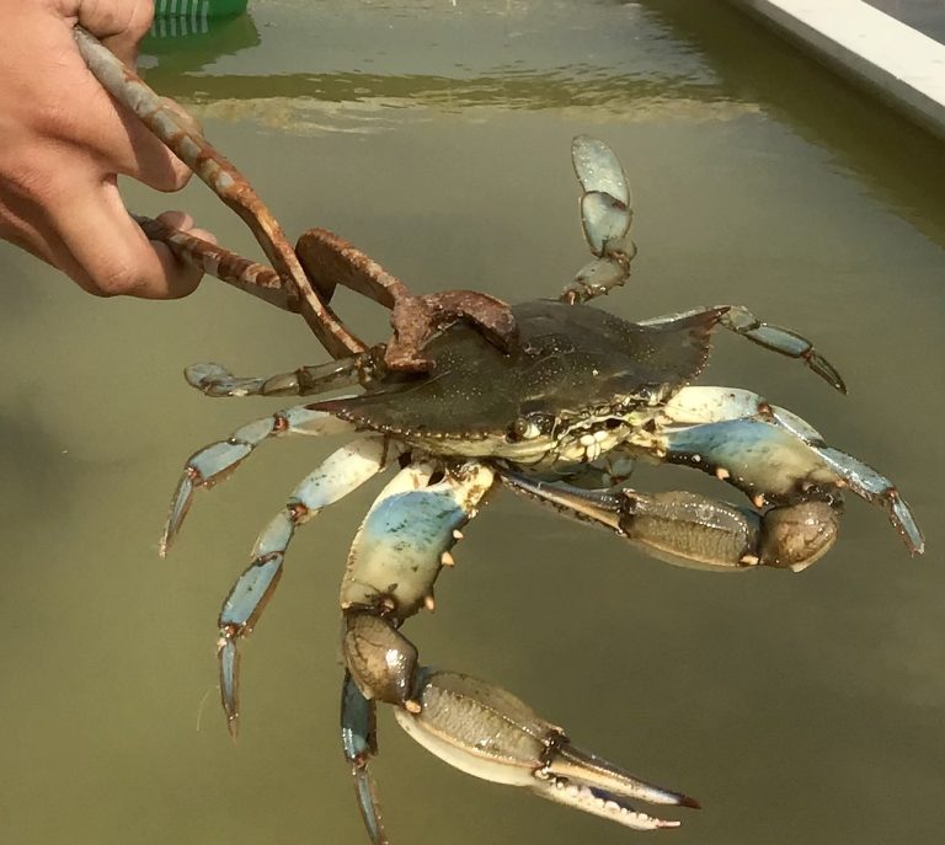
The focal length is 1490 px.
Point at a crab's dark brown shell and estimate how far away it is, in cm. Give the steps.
Location: (532, 374)
Endpoints: (314, 407), (709, 337)
Apparent size = √((709 - 314)² + (407 - 337)²) = 401 px
Actual size ≈ 15.0 cm
Depth = focal length × actual size / apparent size = 1490 × 15.0 / 401 = 55.7 cm
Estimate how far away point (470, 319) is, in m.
0.552
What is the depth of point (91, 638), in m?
0.694
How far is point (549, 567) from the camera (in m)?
0.717
